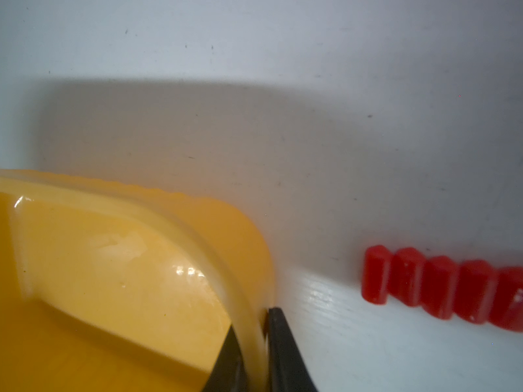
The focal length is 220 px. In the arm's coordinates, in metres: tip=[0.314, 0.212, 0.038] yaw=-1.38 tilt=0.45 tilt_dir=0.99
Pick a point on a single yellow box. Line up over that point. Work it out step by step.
Single yellow box: pixel (129, 271)
Where the gripper would land: (274, 281)
Offset right in the image ≈ -0.110 m
Offset up in the image ≈ -0.013 m (measured parallel to the ground, though from here the point appears above the landing spot)
Image right, in the arm's axes = (cos(yaw), sin(yaw)) = (cos(-1.38), sin(-1.38)) = (0.190, -0.982)
Image up, in the arm's axes = (-sin(yaw), cos(yaw)) = (0.982, 0.190)
Move = offset right × image right + offset up × image up = -0.110 × (0.190, -0.982) + (-0.013) × (0.982, 0.190) = (-0.034, 0.106) m
Goal = tip + move = (0.314, 0.212) + (-0.034, 0.106) = (0.280, 0.318) m
Distance to move = √((-0.034)² + 0.106²) = 0.111 m
Lined up before the move (within 0.02 m)? 0.111 ≥ 0.02, so no
